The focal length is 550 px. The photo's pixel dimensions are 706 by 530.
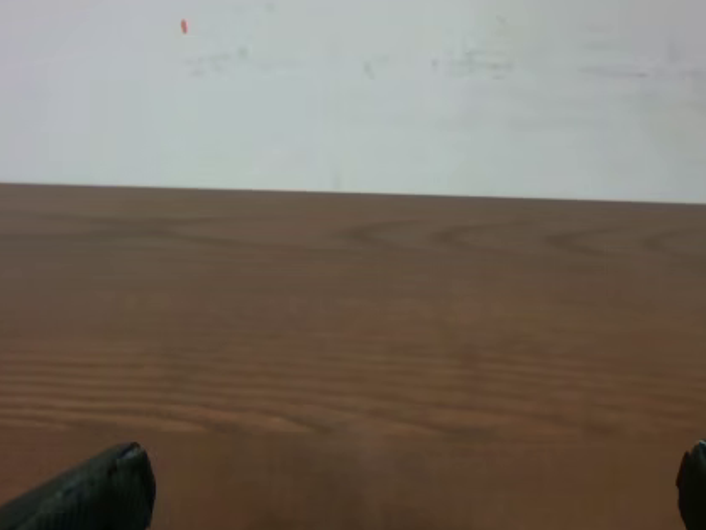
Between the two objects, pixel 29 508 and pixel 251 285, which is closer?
pixel 29 508

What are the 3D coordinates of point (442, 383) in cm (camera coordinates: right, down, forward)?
(5.8, 7.6, 34.8)

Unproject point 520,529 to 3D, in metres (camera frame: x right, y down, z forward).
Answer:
(0.082, 0.129, 0.257)

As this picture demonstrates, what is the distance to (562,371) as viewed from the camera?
35.4cm

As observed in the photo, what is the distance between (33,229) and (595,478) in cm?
52.1

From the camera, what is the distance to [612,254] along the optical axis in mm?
489

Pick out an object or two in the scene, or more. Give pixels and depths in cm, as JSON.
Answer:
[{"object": "white wall", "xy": [551, 90], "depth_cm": 53.4}]

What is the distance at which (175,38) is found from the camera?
547 mm

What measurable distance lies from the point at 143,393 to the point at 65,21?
39.3 centimetres

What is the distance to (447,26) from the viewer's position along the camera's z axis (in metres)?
0.52

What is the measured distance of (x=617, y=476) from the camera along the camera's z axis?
0.28 metres

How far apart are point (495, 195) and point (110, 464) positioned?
21.75 inches

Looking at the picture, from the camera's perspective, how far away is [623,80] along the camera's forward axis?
52.3cm

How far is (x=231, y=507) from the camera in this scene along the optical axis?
27.7 cm

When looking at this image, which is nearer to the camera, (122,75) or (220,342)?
(220,342)

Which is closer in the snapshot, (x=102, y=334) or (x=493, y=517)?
(x=493, y=517)

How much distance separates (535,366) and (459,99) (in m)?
0.30

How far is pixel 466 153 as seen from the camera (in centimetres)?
57.4
